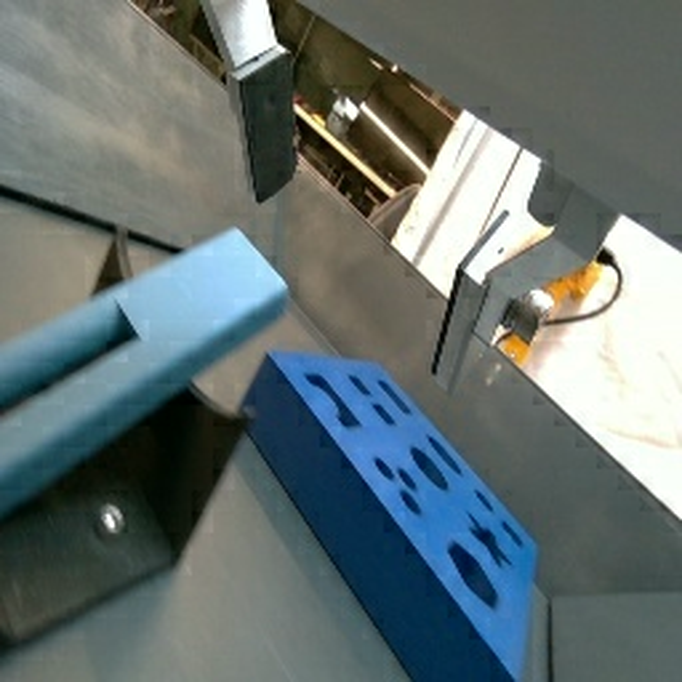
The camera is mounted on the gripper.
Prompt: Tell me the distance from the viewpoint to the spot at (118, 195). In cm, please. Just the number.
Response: 42.1

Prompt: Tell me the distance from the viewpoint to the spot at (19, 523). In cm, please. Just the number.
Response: 16.6

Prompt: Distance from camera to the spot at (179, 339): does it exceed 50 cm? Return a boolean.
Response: false

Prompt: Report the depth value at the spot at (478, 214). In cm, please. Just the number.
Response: 65.0

